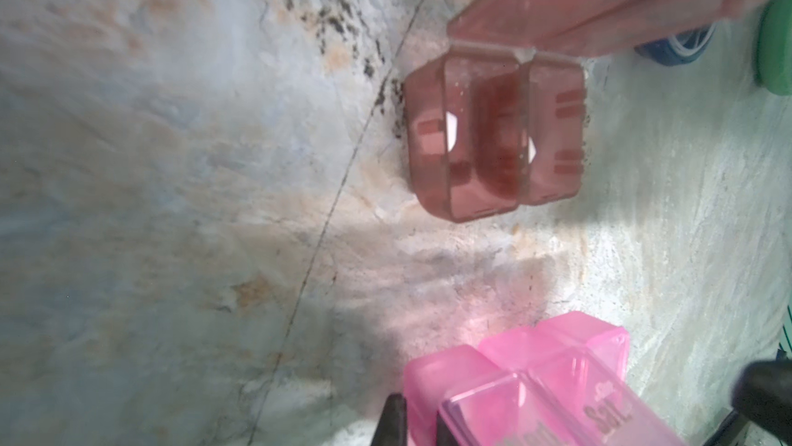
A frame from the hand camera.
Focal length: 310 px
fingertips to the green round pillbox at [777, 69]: Right: 25.4 centimeters, up: 8.2 centimeters, forward: 18.0 centimeters.
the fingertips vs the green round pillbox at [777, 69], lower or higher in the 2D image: Lower.
